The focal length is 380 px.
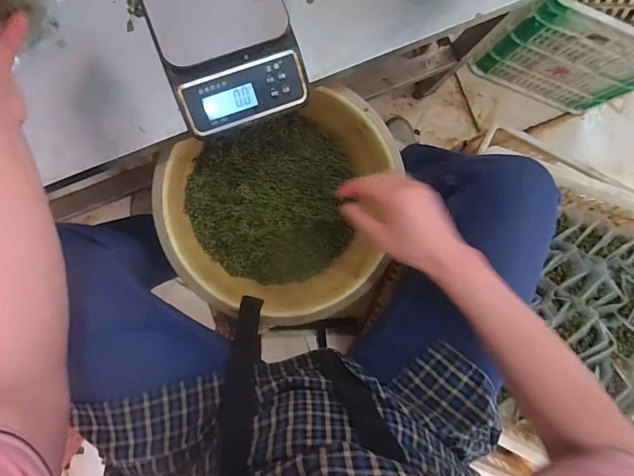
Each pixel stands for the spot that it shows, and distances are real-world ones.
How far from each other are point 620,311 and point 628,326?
2.7cm

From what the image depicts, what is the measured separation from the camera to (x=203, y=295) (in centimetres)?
55.1

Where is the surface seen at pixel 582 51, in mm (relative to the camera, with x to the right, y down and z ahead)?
(555, -392, 804)

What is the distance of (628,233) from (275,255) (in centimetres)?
60.0

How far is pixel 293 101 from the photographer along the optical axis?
0.444 m

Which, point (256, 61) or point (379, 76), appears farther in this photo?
point (379, 76)

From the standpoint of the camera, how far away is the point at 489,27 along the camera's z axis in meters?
0.655

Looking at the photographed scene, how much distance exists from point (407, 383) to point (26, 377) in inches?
15.05

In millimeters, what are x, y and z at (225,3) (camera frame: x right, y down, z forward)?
(-103, -260, 407)

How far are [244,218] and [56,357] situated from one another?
333 millimetres

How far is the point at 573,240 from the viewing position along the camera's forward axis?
670mm

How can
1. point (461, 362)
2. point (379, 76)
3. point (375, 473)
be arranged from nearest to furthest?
point (375, 473), point (461, 362), point (379, 76)

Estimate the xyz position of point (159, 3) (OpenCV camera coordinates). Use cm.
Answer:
(-17.3, -25.5, 39.5)

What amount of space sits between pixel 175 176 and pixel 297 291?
0.271 metres

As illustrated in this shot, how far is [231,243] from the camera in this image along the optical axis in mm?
619

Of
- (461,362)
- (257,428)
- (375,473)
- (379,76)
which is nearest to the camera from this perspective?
(375,473)

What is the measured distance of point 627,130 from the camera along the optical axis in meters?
1.057

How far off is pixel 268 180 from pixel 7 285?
1.337ft

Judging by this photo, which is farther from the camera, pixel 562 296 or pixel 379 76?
pixel 379 76

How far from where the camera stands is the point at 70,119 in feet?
1.690

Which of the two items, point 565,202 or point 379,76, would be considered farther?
point 379,76

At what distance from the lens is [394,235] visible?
0.382 m

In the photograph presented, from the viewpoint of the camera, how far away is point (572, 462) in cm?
32.7
